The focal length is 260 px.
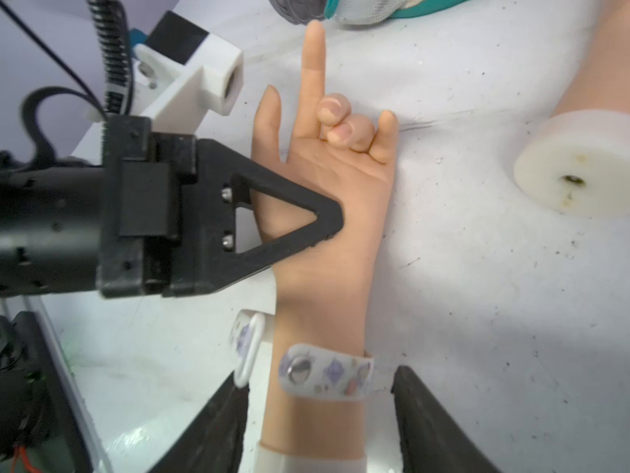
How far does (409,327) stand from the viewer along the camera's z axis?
0.15 m

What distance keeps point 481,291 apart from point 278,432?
120 millimetres

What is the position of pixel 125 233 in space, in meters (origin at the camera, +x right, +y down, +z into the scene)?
(-0.065, -0.001, 0.092)

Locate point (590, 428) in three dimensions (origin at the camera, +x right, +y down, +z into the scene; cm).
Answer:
(11.8, 7.6, 11.3)

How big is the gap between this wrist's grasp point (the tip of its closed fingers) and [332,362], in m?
0.02

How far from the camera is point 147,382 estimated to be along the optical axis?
0.692 feet

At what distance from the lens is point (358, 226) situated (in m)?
0.15

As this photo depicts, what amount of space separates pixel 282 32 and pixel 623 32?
0.27m

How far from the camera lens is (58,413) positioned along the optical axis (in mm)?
227

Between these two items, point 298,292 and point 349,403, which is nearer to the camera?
point 349,403

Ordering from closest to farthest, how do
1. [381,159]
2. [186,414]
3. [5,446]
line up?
[381,159] < [186,414] < [5,446]

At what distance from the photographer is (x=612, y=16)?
130 millimetres

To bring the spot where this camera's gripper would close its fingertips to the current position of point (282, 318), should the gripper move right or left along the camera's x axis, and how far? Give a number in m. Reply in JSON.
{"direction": "left", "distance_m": 0.019}

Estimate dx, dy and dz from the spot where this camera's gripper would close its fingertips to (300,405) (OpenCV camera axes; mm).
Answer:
(-8, 18, 18)

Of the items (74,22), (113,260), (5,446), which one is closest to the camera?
(113,260)

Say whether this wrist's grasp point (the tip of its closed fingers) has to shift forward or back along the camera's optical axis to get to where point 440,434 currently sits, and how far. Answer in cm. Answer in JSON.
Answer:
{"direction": "back", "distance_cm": 3.2}

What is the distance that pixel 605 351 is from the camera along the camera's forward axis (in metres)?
0.12

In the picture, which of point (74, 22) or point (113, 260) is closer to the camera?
point (113, 260)

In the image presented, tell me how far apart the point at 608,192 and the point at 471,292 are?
0.228 ft

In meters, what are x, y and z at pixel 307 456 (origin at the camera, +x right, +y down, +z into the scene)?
(-0.003, 0.083, 0.109)

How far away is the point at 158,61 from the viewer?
13.8cm

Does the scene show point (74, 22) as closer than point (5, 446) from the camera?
No

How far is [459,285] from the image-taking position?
5.80 inches

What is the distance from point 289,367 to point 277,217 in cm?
7.1

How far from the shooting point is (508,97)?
16.8cm

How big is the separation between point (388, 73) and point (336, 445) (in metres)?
0.23

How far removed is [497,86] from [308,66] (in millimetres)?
126
